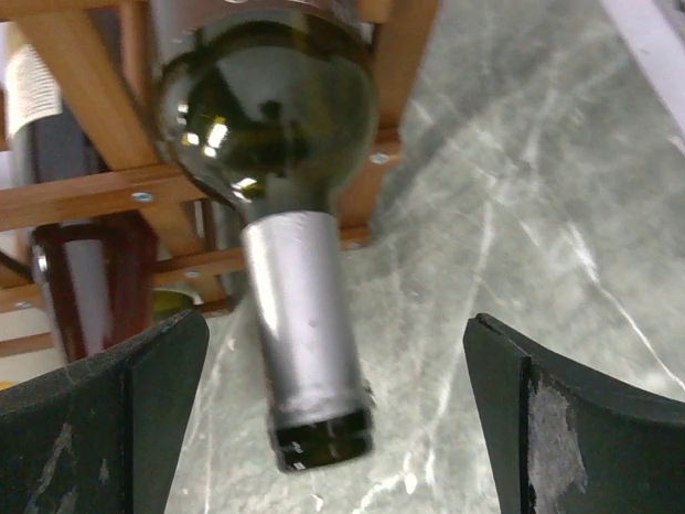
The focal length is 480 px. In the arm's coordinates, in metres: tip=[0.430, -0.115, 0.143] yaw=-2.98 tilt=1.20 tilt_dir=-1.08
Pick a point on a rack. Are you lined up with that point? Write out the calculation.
Rack: at (44, 199)
Where the gripper would land if it went straight down: (335, 322)
Error right in the image ≈ -0.115 m
Error up in the image ≈ 0.053 m
Image right, in the arm's axes = (cos(yaw), sin(yaw)) = (cos(-2.98), sin(-2.98)) = (-0.987, -0.161)
Image up, in the arm's axes = (-sin(yaw), cos(yaw)) = (0.161, -0.987)
Move = error right * image right + error up * image up = -0.115 * (-0.987, -0.161) + 0.053 * (0.161, -0.987) = (0.122, -0.034) m
Goal = tip + move = (0.430, -0.115) + (0.122, -0.034) = (0.552, -0.149) m
Length of the move = sqrt(0.122^2 + (-0.034)^2) = 0.127 m
Lined up (within 0.02 m)? 0.127 >= 0.02, so no
